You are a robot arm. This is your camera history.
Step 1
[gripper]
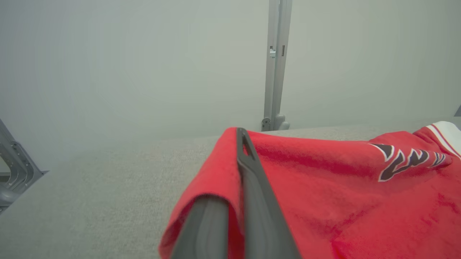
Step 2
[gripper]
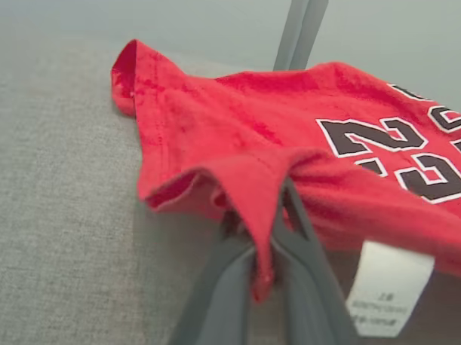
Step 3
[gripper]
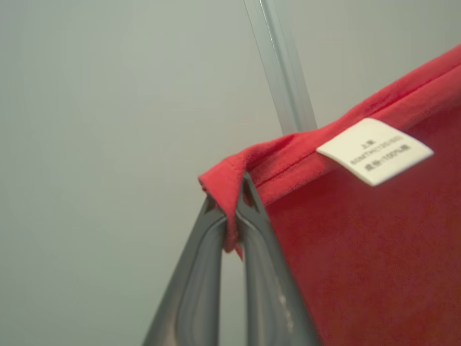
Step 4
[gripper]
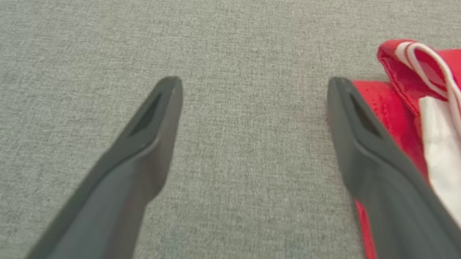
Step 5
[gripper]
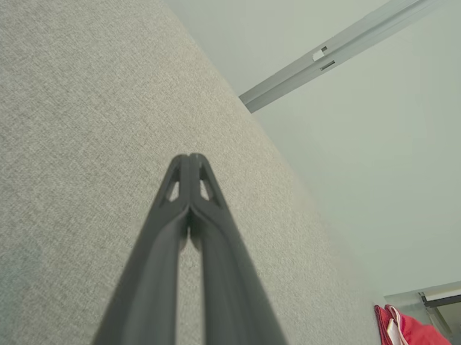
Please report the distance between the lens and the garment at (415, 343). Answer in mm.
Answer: 535 mm
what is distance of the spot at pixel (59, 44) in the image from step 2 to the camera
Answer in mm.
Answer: 348 mm
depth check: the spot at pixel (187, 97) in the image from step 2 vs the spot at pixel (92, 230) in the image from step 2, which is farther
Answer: the spot at pixel (187, 97) in the image from step 2
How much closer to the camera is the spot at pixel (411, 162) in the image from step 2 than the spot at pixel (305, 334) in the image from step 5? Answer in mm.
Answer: 54 mm
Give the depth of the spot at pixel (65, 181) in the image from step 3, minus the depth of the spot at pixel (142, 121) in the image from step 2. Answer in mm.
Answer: 120 mm
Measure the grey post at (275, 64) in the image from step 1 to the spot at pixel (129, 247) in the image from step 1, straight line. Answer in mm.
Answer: 596 mm
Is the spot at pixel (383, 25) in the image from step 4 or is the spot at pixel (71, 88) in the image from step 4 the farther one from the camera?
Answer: the spot at pixel (383, 25) in the image from step 4
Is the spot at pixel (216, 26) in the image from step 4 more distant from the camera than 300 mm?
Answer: no
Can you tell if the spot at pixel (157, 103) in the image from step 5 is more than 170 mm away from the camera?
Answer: yes
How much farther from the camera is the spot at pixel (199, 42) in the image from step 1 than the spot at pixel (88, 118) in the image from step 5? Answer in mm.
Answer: 355 mm
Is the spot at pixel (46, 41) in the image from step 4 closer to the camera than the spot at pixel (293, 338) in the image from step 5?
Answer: yes
